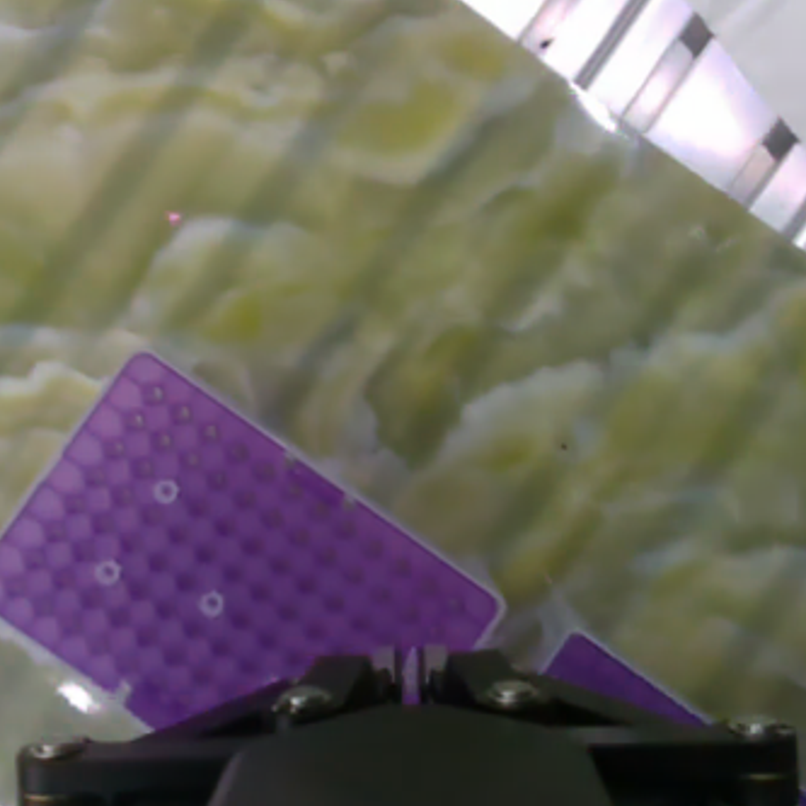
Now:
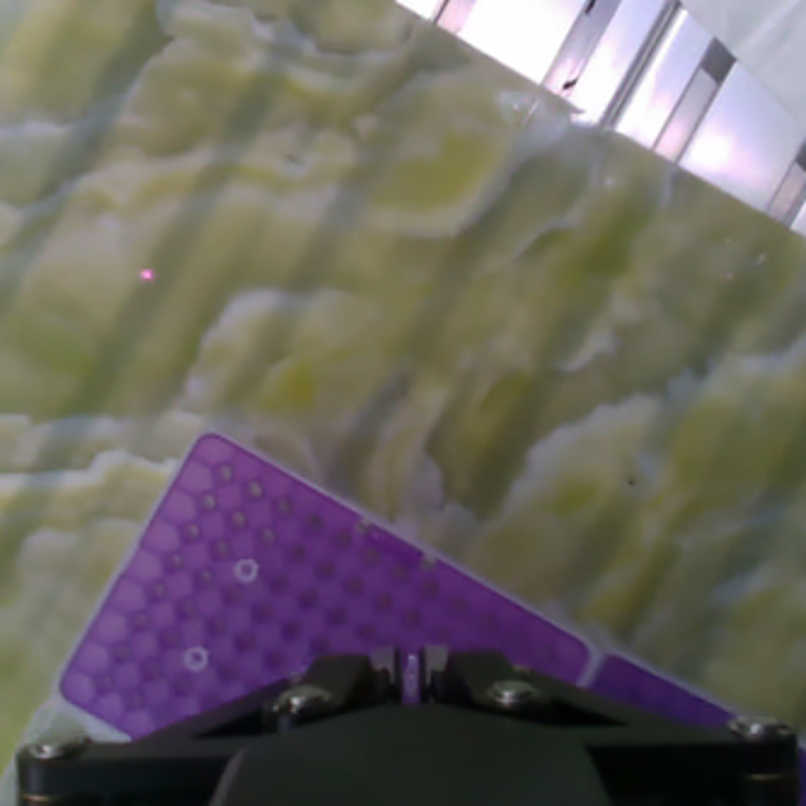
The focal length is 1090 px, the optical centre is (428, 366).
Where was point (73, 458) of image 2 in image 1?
[11, 365]
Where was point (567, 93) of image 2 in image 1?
[542, 52]
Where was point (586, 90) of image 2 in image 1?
[562, 51]
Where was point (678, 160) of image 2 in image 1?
[645, 132]
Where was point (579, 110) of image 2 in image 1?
[552, 70]
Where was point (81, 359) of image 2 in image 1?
[29, 267]
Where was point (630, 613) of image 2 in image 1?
[547, 574]
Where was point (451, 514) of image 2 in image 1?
[382, 459]
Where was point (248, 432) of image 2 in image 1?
[188, 357]
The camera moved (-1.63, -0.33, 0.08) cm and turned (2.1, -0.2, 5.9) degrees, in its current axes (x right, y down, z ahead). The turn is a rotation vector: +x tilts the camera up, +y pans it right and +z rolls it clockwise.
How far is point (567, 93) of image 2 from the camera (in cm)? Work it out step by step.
Same point in image 1: (542, 52)
Lens distortion: small
With the camera's turn undone = (542, 52) rotated by (-2.1, 0.2, -5.9) degrees = (514, 85)
Disparity in x = 514 − 567 = -53 px
Pixels from centre = 514 − 428 = 86 px
Depth = (focal length × move right − pixels from centre × move ahead) ÷ disparity = (1090 × (-1.63) − 86 × 0.08) ÷ (-53) = (-1776.7 − 6.88) ÷ (-53) = -1783.58 ÷ (-53) = 33.7 cm
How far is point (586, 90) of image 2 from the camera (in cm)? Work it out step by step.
Same point in image 1: (562, 51)
Lens distortion: small
With the camera's turn undone = (562, 51) rotated by (-2.1, 0.2, -5.9) degrees = (534, 82)
Disparity in x = 534 − 586 = -52 px
Pixels from centre = 534 − 428 = 106 px
Depth = (focal length × move right − pixels from centre × move ahead) ÷ disparity = (1090 × (-1.63) − 106 × 0.08) ÷ (-52) = (-1776.7 − 8.48) ÷ (-52) = -1785.18 ÷ (-52) = 34.3 cm
